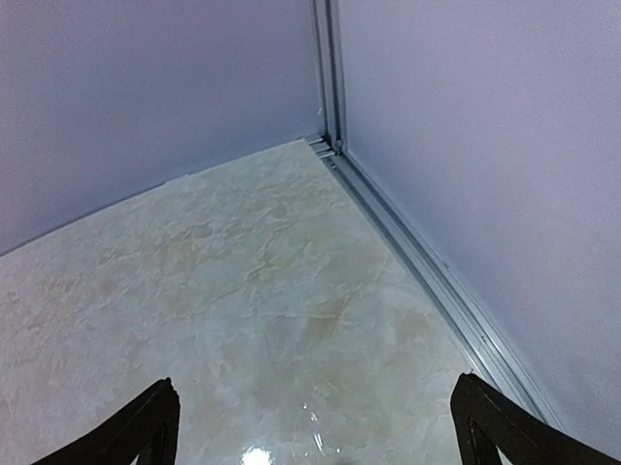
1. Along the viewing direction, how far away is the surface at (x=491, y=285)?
0.287 m
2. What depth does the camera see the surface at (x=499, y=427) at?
0.064 m
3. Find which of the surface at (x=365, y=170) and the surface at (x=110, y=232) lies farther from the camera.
the surface at (x=365, y=170)
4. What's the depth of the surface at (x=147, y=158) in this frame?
0.453 m
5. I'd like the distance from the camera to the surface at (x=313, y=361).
0.265 m
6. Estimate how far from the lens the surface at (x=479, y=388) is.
0.078 m
